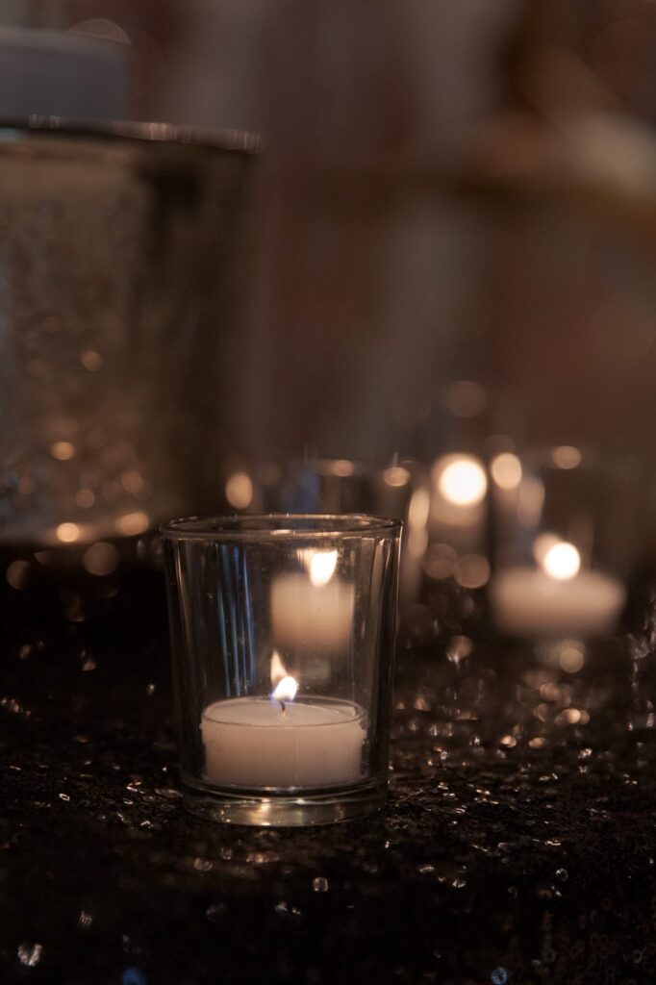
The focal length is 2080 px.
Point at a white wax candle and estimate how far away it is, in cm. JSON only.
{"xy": [282, 743], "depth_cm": 46.5}
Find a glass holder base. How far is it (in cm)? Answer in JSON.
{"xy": [284, 805], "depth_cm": 46.6}
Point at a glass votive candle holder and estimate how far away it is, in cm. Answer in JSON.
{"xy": [282, 665], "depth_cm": 48.6}
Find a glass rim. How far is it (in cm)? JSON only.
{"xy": [280, 527], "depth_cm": 51.9}
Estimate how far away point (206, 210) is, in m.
0.660
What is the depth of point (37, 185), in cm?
61.4
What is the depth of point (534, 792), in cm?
50.1
